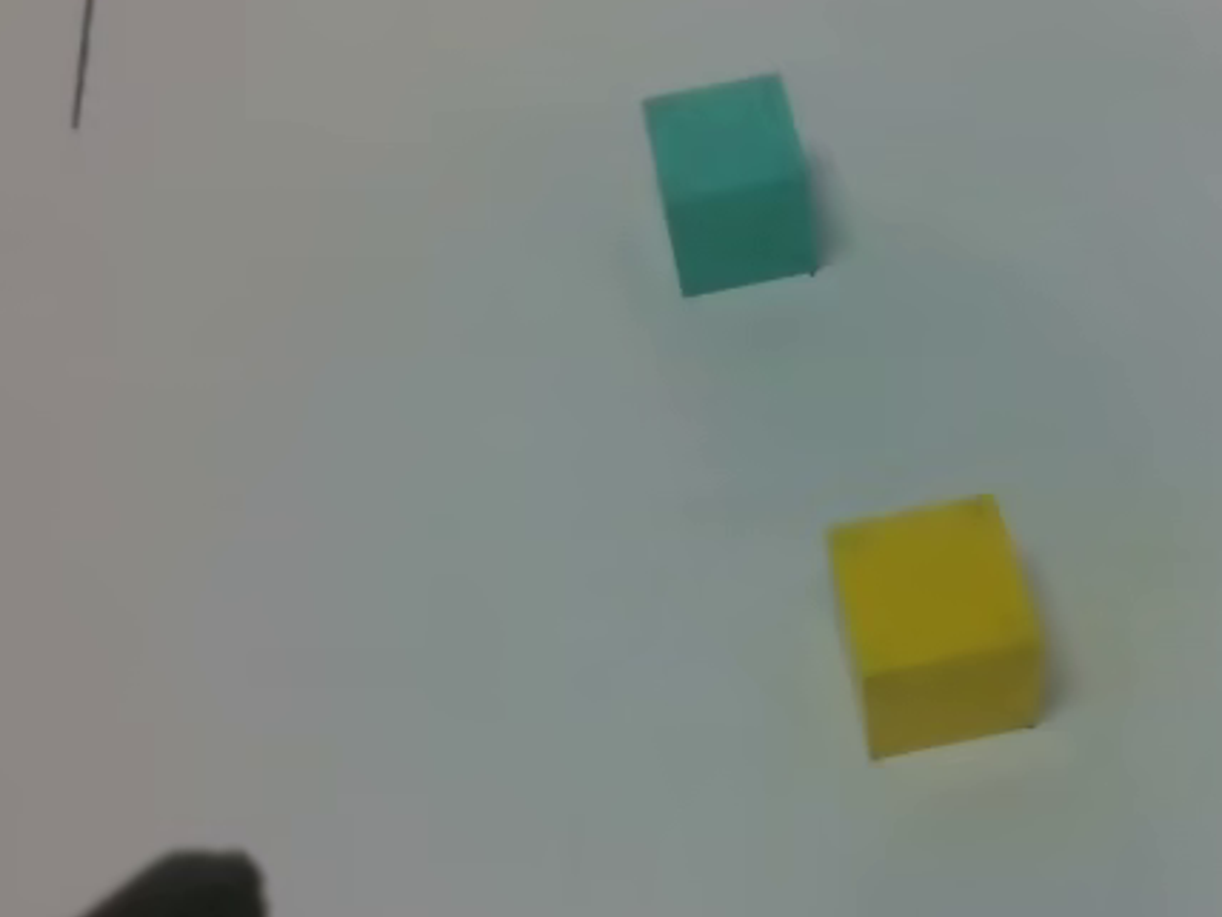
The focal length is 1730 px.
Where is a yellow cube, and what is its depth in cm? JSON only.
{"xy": [937, 624], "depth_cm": 37.2}
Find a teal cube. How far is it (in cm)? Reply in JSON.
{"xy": [729, 184], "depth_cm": 46.0}
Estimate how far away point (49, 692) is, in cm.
42.0
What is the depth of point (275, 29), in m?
0.580
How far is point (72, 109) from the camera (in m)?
0.558
